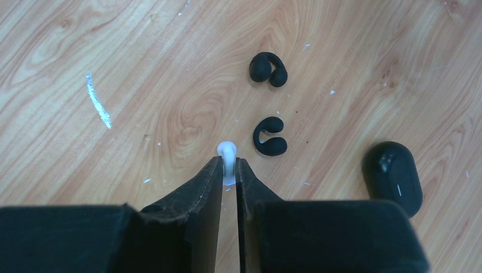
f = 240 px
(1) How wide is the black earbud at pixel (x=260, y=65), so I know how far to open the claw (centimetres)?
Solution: About 2.6 centimetres.
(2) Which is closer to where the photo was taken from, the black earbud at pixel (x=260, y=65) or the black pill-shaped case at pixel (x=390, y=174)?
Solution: The black earbud.
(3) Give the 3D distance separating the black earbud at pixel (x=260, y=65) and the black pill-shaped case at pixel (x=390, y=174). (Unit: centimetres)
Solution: About 12.8 centimetres.
